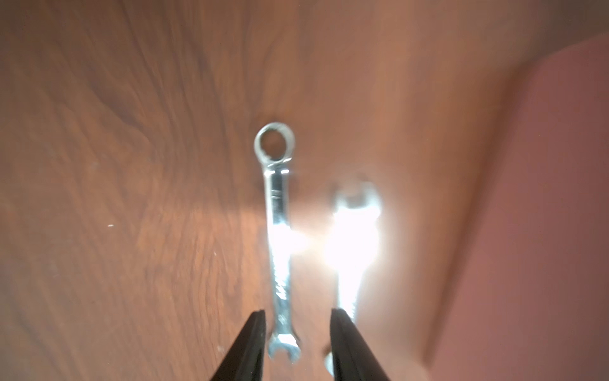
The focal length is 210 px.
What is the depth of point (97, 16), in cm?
11.3
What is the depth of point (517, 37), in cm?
11.3
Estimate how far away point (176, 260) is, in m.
0.16
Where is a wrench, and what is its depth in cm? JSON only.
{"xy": [284, 340], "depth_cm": 17.4}
